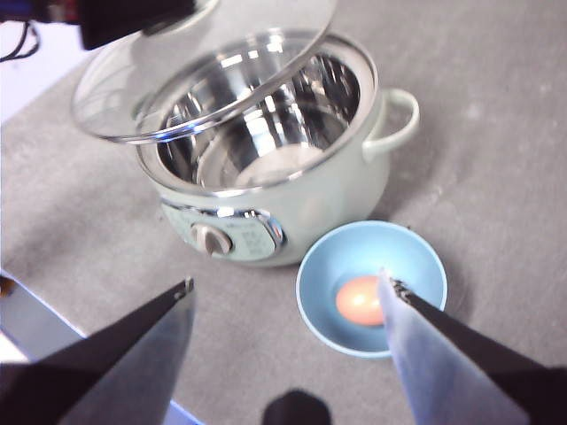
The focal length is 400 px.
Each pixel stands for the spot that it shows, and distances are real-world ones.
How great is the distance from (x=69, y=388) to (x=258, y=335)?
0.324 meters

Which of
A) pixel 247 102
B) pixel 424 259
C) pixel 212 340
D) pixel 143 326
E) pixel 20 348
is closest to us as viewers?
pixel 143 326

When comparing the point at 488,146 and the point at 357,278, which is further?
the point at 488,146

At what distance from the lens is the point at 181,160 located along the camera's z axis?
0.426 meters

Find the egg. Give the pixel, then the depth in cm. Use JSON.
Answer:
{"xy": [361, 300], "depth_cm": 33.7}

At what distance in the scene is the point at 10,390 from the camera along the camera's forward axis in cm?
5.2

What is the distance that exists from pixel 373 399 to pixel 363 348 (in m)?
0.039

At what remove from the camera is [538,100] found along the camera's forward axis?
1.553 feet

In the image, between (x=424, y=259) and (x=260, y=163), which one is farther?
(x=260, y=163)

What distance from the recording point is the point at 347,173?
0.336 metres

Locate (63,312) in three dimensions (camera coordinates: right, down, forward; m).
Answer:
(-0.251, 0.113, 0.444)

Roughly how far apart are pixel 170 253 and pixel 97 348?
1.287 ft

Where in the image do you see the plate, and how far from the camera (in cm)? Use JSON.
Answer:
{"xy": [399, 257], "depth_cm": 36.2}

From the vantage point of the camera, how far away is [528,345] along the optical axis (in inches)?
12.60

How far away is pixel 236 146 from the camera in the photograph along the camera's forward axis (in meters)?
0.476

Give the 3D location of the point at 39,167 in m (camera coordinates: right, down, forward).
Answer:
(-0.393, -0.068, 0.628)

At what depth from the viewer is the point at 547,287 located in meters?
0.344

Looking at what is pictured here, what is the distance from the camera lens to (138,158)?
0.371 m
